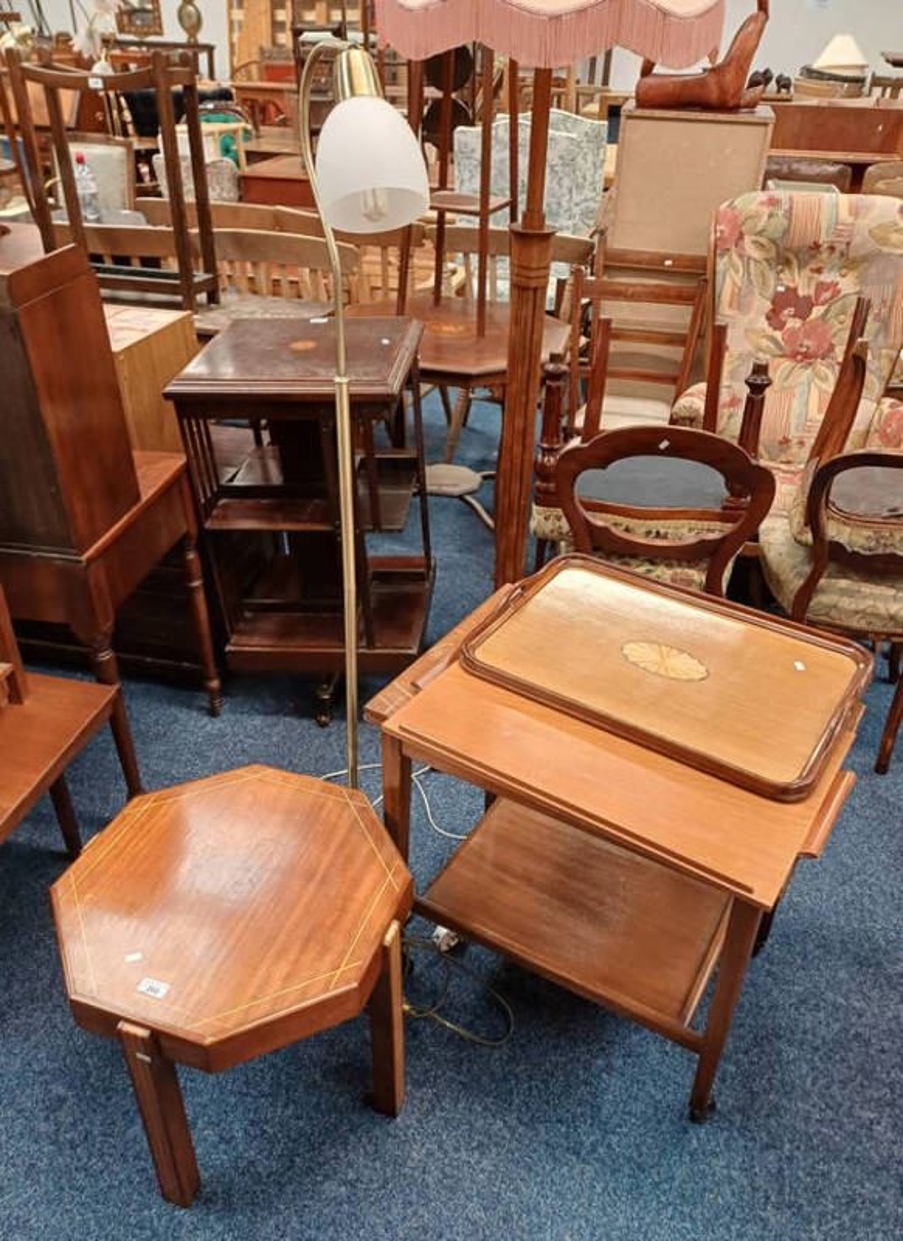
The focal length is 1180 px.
Q1. Tell me how wide the brass lamp stem seen at (343,430) is. In metres, please. Number only.
A1. 0.02

Q2. Quick check: the inlaid octagonal table seen at (235,937) wider than 1.1 m? True or false?
A2. false

Q3. Compute the depth of the inlaid mahogany tray seen at (677,670) in camera coordinates. In metres, please. Number only.
A3. 1.82

